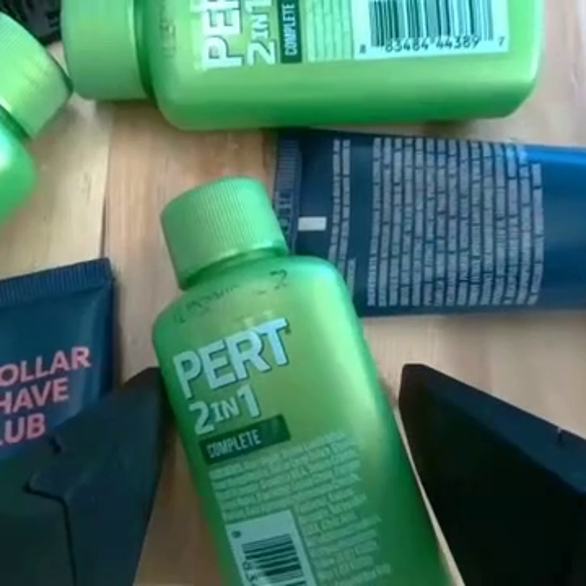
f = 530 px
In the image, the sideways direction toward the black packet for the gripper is left.
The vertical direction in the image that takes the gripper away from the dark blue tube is down.
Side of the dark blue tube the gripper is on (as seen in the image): left
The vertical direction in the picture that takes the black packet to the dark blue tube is up.
